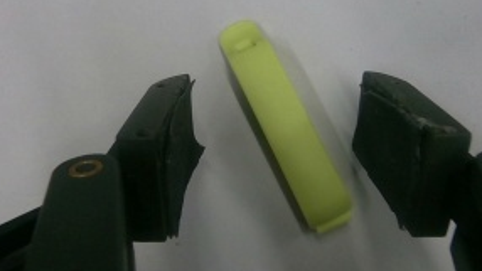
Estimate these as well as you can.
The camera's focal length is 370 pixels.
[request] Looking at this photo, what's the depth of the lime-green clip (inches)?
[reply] 3.8 inches
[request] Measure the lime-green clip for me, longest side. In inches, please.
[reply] 2.6 inches
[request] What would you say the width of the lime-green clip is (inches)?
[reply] 0.5 inches
